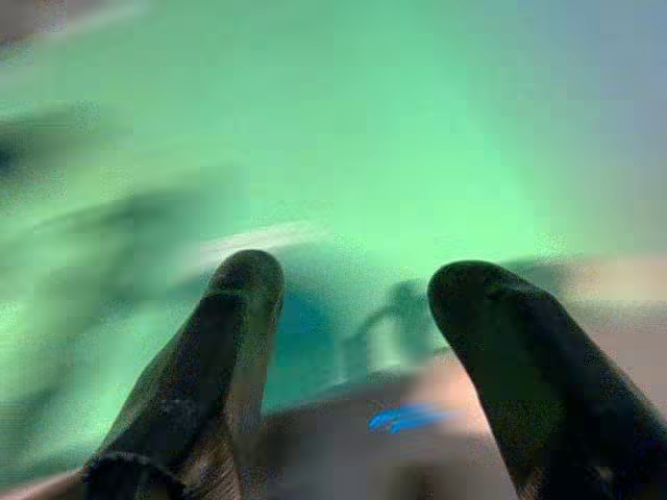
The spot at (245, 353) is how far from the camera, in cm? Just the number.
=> 6.7
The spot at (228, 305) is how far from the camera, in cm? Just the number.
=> 7.1
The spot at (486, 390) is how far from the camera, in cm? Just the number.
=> 8.3
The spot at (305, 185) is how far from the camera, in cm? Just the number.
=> 29.4
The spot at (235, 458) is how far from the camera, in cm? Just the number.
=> 6.5
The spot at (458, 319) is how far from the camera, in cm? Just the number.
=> 9.1
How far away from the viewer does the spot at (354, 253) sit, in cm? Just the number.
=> 26.6
